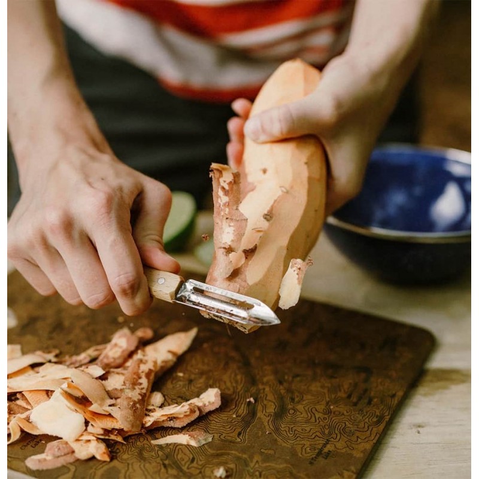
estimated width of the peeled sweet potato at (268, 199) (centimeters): 6.9
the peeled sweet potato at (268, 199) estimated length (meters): 0.166
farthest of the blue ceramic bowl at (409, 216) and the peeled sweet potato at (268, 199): blue ceramic bowl
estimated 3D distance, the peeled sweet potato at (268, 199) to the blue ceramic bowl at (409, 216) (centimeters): 22.5
